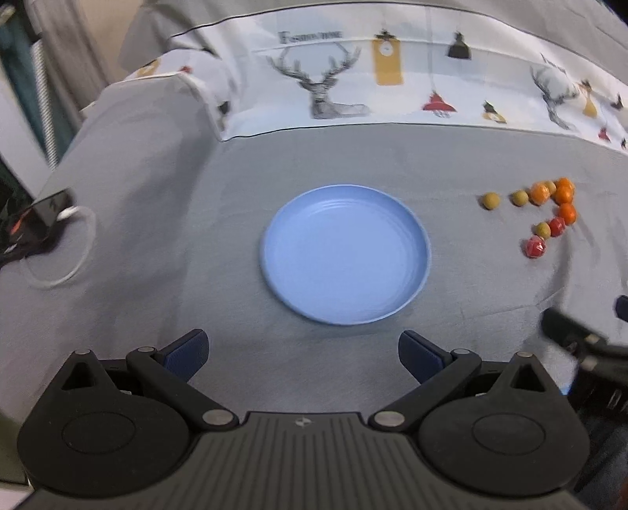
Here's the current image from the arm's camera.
distance from camera to the point at (205, 253) = 38.1 centimetres
Distance (the point at (325, 325), the point at (459, 75)) = 62.7 centimetres
closer: the point at (418, 327) or the round blue plastic plate located at (345, 255) = the point at (418, 327)
further back: the point at (459, 75) or the point at (325, 325) = the point at (459, 75)
range to the point at (132, 164) = 30.2 centimetres
straight-line distance the point at (418, 327) to the round blue plastic plate located at (345, 255) = 12.6 centimetres
the point at (282, 99) camera distance = 56.7 centimetres
